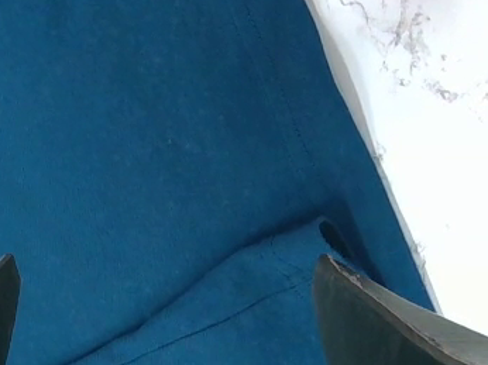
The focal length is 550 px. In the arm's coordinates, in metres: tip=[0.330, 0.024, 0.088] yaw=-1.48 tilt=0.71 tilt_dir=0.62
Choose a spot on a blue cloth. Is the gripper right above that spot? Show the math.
Blue cloth: at (103, 100)
Spot straight below the gripper: (241, 204)
Error right in the picture ≈ -0.059 m
Error up in the picture ≈ 0.038 m
Picture right, in the arm's axes = (cos(yaw), sin(yaw)) = (cos(-1.48), sin(-1.48)) = (0.091, -0.996)
Picture up, in the arm's axes = (-sin(yaw), cos(yaw)) = (0.996, 0.091)
Move = error right × picture right + error up × picture up = -0.059 × (0.091, -0.996) + 0.038 × (0.996, 0.091) = (0.032, 0.062) m
Goal = tip + move = (0.330, 0.024) + (0.032, 0.062) = (0.362, 0.086) m
Distance to move = √(0.032² + 0.062²) = 0.070 m
Lined up (within 0.02 m)? 0.070 ≥ 0.02, so no
